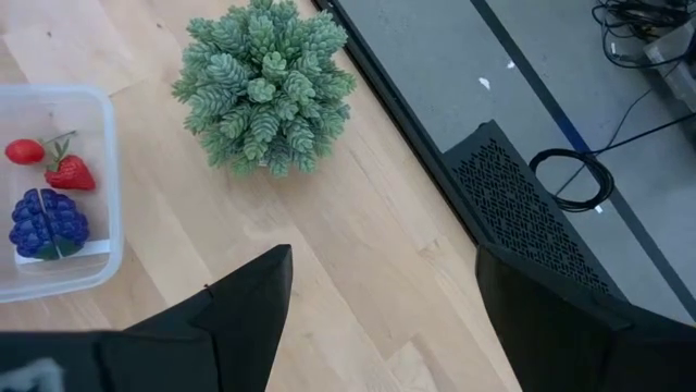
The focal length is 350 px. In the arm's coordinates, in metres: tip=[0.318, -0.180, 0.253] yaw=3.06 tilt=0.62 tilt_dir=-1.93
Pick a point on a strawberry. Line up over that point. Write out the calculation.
Strawberry: pixel (66, 172)
Where the gripper would land: (311, 275)
Gap right in the image ≈ -0.222 m
Gap up in the image ≈ 0.086 m
Image right, in the arm's axes = (cos(yaw), sin(yaw)) = (cos(3.06), sin(3.06)) = (-0.997, 0.082)
Image up, in the arm's axes = (-sin(yaw), cos(yaw)) = (-0.082, -0.997)
Move = gap right × image right + gap up × image up = -0.222 × (-0.997, 0.082) + 0.086 × (-0.082, -0.997) = (0.214, -0.104) m
New position = tip + move = (0.318, -0.180) + (0.214, -0.104) = (0.532, -0.284) m
Length of the move = √(0.214² + (-0.104)²) = 0.238 m
Lined up before moving (within 0.02 m)? 0.238 ≥ 0.02, so no
